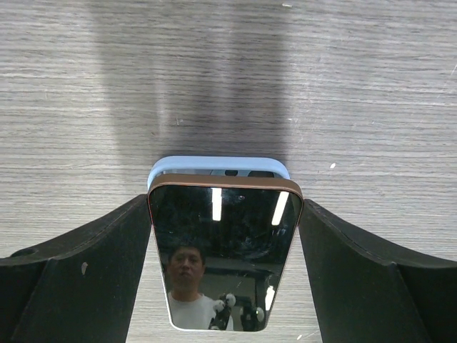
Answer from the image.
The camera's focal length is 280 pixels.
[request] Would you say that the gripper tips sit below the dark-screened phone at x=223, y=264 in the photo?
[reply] no
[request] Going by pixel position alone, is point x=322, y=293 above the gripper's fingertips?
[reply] no
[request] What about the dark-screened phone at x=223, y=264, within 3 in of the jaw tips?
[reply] yes
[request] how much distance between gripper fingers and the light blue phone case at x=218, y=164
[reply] 22 mm
